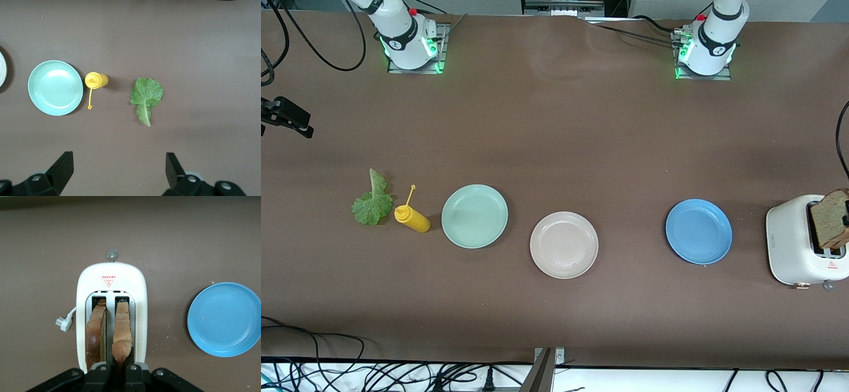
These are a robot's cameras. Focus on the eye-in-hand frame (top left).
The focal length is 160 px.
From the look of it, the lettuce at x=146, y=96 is 56.7 cm from the camera.
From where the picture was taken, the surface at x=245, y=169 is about 62.4 cm away.
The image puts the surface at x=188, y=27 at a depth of 55.2 cm.
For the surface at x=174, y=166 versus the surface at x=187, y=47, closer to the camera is the surface at x=174, y=166.
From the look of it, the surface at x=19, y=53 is 56.9 cm from the camera.
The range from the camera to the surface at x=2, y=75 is 55.6 cm.
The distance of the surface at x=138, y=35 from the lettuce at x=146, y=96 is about 21.7 cm.
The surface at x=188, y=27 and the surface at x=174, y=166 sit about 55.2 cm from each other.
